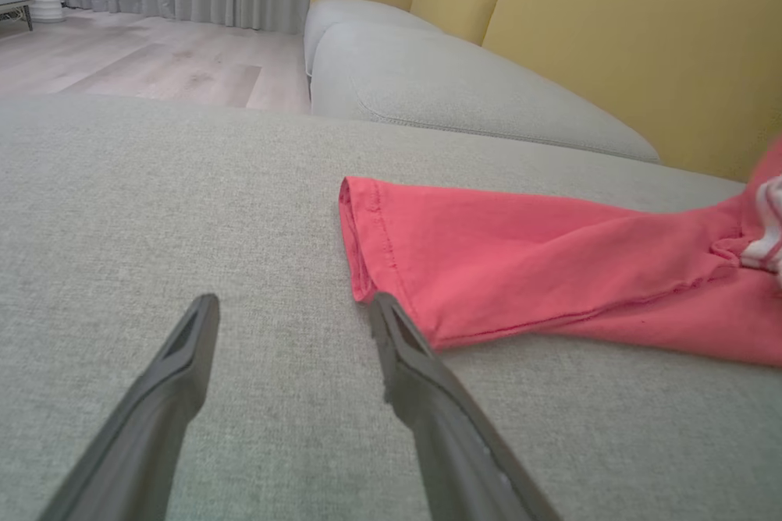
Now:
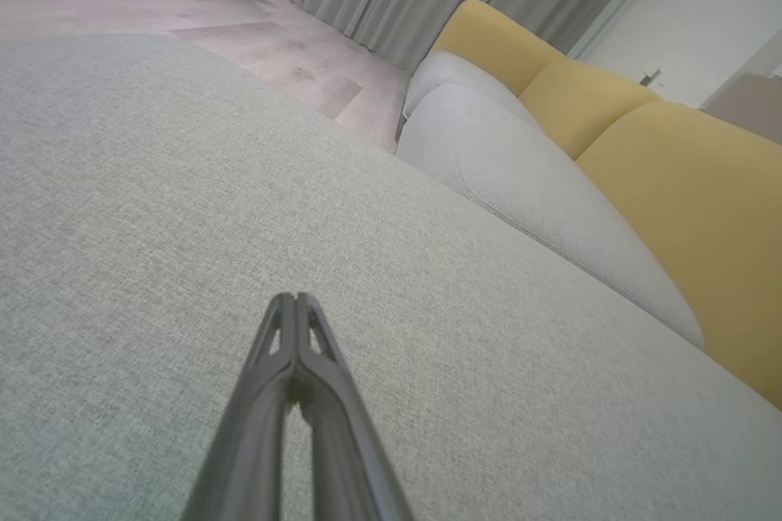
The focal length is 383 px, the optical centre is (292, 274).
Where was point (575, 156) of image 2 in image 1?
[479, 40]
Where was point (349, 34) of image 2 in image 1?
[230, 23]
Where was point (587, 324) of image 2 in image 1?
[499, 182]
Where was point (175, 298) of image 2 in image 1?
[34, 328]
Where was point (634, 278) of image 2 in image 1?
[564, 125]
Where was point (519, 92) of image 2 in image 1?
[407, 5]
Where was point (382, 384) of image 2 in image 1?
[274, 322]
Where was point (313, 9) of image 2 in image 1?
[187, 15]
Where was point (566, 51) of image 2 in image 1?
out of view
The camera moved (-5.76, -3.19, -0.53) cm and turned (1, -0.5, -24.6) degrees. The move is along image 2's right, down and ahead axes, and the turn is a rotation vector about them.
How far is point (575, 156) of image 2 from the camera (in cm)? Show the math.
In image 1: (479, 40)
Lens distortion: too large to triangulate
Depth ≈ 146.9 cm
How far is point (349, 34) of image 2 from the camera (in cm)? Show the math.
In image 1: (230, 23)
Lens distortion: small
Without the rotation = (230, 23) rotated by (-1, 0.5, 24.6) degrees = (341, 30)
Shift in x = 341 − 349 = -8 px, too small to triangulate
Depth ≈ 317.2 cm
